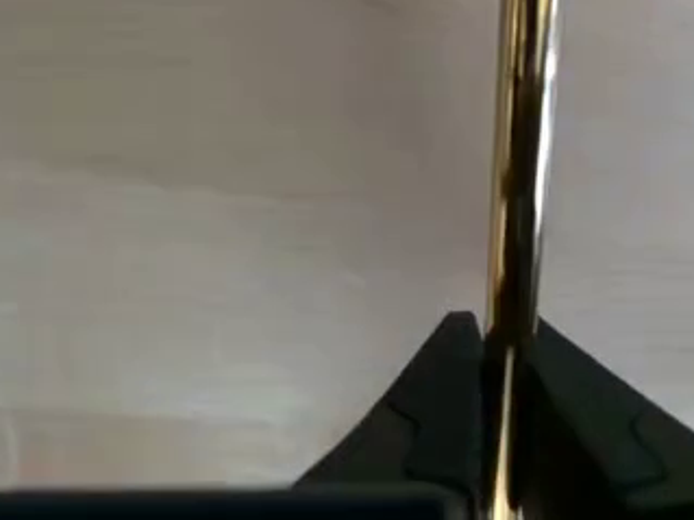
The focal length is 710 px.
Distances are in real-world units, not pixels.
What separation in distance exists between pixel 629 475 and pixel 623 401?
0.016m

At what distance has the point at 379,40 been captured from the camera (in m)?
0.093

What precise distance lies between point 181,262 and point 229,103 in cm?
2.6

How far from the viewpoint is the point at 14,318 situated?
0.374 ft

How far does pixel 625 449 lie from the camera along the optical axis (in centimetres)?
6.3

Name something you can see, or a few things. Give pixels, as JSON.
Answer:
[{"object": "gold candlestick", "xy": [527, 77]}]

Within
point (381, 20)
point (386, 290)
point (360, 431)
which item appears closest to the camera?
point (360, 431)

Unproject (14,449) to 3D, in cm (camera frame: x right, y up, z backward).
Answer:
(-5.5, -3.2, -12.7)

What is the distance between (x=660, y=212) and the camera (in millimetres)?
107

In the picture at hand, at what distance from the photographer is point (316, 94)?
9.6 cm

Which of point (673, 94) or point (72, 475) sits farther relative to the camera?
point (72, 475)

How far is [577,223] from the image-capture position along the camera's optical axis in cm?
10.8

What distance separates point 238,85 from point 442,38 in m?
0.028

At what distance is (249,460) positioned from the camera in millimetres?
131

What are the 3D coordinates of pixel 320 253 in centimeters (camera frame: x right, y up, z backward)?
(-0.4, 0.1, -10.9)

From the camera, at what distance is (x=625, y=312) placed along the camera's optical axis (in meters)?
0.117

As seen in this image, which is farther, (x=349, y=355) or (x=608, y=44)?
(x=349, y=355)

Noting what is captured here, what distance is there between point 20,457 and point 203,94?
73 mm
